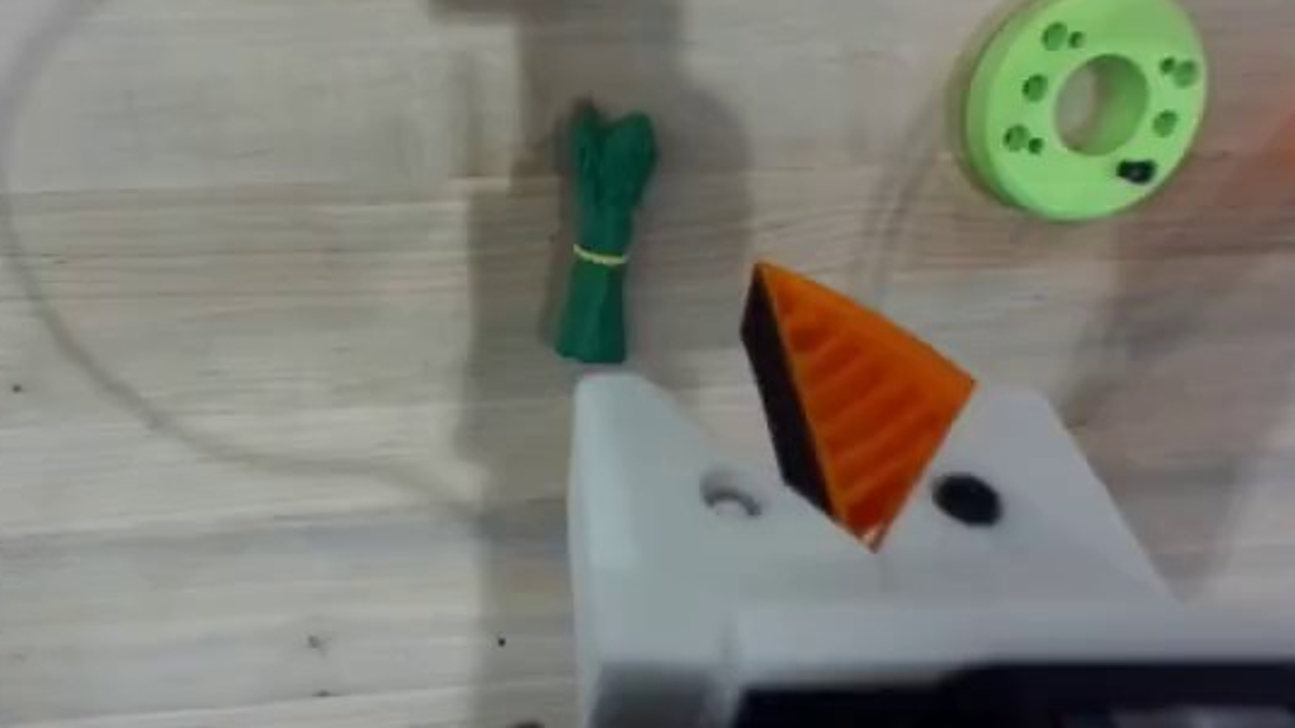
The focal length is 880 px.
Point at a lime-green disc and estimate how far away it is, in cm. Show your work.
Location: (1112, 30)
Edges: (967, 101), (1204, 101)
Size in the image = 1204 - 967 = 237 px
True size ≈ 9.2 cm
Depth = focal length · true size / size in the image = 880 · 9.2 / 237 = 34.2 cm
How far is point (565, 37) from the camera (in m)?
0.340
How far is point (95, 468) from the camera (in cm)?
34.8
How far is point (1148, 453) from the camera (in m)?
0.393
